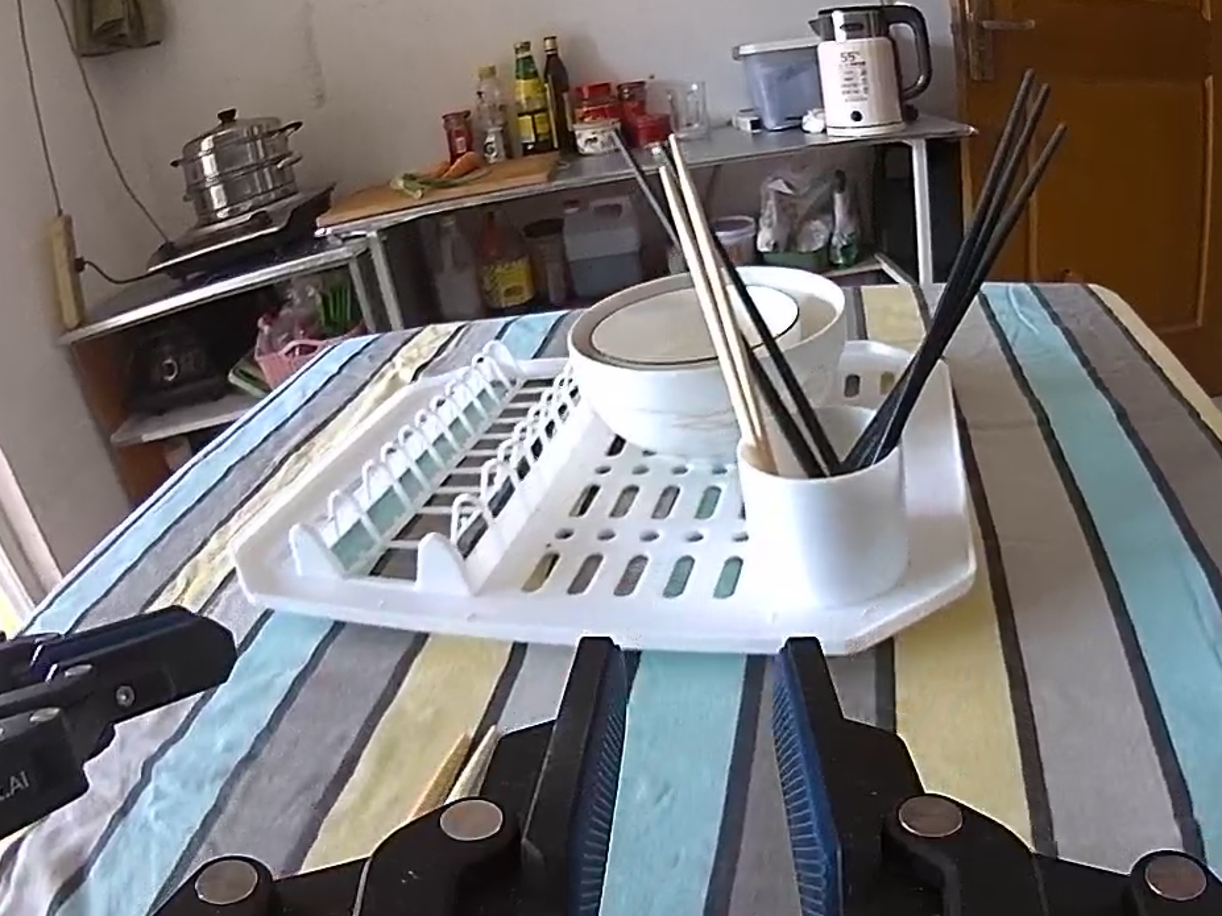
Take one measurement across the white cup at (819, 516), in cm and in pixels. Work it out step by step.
Physical size ≈ 6.3 cm
Edges: (747, 523), (903, 508)
Apparent size = √((903 - 747)² + (523 - 508)²) = 157 px
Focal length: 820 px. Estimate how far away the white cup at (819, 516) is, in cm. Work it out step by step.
Depth = focal length × physical size / apparent size = 820 × 6.3 / 157 = 32.9 cm
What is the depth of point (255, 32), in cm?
150.0
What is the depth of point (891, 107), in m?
1.318
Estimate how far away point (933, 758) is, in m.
0.263
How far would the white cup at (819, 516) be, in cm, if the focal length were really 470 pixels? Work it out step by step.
Depth = focal length × physical size / apparent size = 470 × 6.3 / 157 = 18.9 cm
